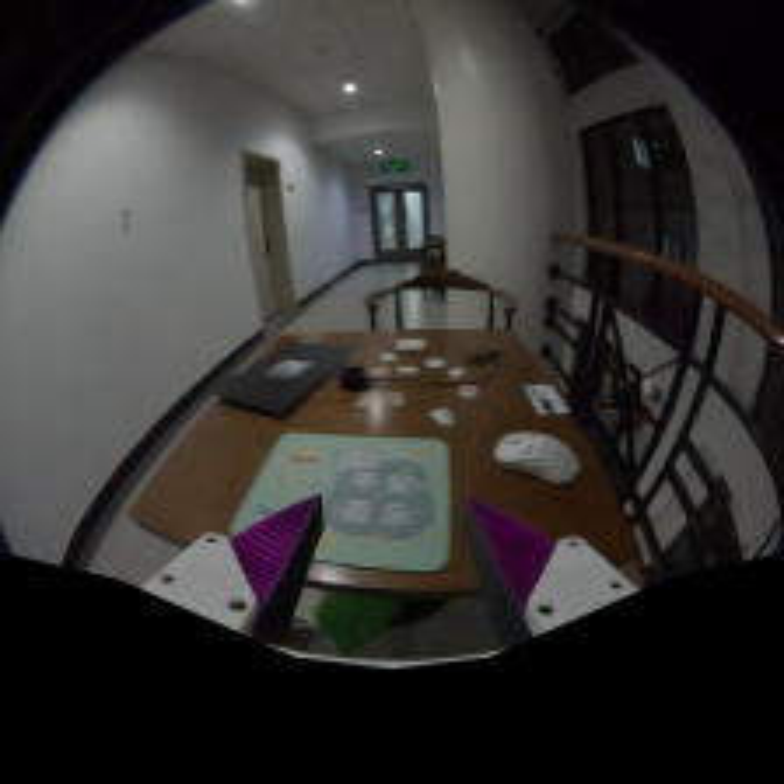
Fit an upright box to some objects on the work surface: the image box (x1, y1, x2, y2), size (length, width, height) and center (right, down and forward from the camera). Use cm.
- white computer mouse: [494, 430, 581, 483]; [12.6, 5.3, 3.8]; [19.7, 9.2, 37.3] cm

